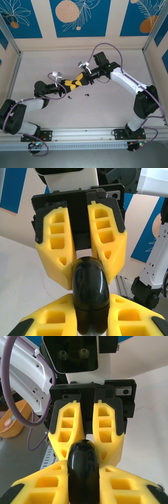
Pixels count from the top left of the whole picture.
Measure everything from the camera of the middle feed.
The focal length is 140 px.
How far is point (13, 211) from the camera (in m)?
0.728
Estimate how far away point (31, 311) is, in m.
0.364
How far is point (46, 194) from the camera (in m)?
0.128
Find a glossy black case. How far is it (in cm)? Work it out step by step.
Pixel: (91, 290)
Edges: (73, 296), (109, 293)
Span in pixels = sqrt((109 - 73)^2 + (296 - 293)^2) = 36 px
True span: about 1.9 cm
Distance = focal length * true span / span in pixels = 140 * 1.9 / 36 = 7.4 cm
